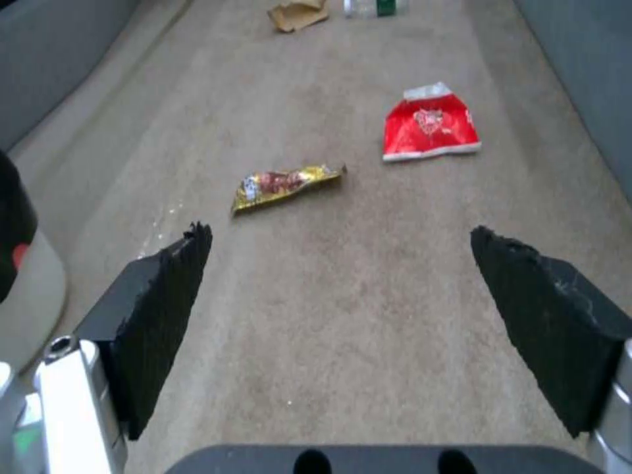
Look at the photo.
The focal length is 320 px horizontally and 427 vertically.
How far apart are the spot at (191, 137) and the spot at (93, 76) in real space, point to point? Measure in centimeters. Return JSON.
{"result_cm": 51.9}
Camera distance of the spot at (431, 54)? Measure in centimeters. Return JSON.
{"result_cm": 76.0}
Quick one: the spot at (93, 76) nearer the lens than the spot at (298, 432)? Return JSON.
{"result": false}
Depth of the spot at (342, 51) from the viewer? Measure in centimeters. Return JSON.
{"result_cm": 83.2}
Give me the depth of the spot at (191, 137). Measure in centimeters. Return JSON.
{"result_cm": 70.4}
What depth would a depth sensor at the camera report for the spot at (222, 72)? Measure in centimeters. Return JSON.
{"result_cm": 86.0}
Taking depth into account, what's the distance between the spot at (431, 54) and the spot at (441, 130)? Measure in centimeters. Return JSON.
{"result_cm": 29.3}
